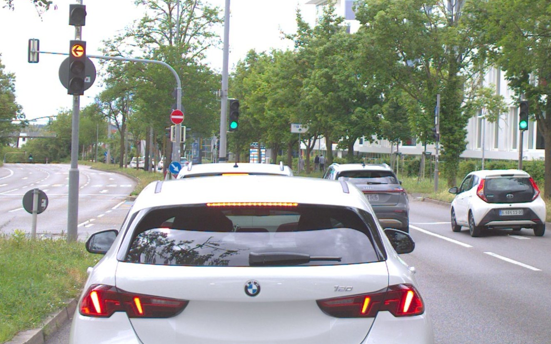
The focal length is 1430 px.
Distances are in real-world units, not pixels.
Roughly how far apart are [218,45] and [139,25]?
448 cm

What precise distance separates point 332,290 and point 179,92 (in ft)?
191

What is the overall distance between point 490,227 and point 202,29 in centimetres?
4753

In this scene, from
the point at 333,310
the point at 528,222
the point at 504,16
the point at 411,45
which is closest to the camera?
the point at 333,310

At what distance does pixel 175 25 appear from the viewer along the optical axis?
76.3 metres

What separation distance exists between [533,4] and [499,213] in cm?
1030

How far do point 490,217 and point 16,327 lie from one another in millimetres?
19708

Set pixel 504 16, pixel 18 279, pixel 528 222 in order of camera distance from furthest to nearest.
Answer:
pixel 504 16, pixel 528 222, pixel 18 279

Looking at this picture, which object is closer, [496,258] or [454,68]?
[496,258]

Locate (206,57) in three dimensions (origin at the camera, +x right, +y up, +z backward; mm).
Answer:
(-3208, 5272, -66350)

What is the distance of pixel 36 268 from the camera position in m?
16.1

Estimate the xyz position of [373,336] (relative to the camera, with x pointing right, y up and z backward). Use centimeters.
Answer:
(45, -75, -652)

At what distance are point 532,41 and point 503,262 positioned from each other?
53.1 ft

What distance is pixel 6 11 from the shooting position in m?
14.9

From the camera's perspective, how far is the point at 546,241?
2881 centimetres

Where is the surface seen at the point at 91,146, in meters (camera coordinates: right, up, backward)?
(-2.94, 0.40, -22.75)

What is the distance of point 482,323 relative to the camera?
14198 millimetres

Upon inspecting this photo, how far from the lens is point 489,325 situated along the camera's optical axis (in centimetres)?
1409

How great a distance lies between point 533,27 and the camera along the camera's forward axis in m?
38.7

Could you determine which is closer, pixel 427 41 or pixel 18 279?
pixel 18 279

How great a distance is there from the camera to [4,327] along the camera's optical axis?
1126 cm

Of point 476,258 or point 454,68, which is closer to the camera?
point 476,258

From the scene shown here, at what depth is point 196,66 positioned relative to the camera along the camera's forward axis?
6595 cm
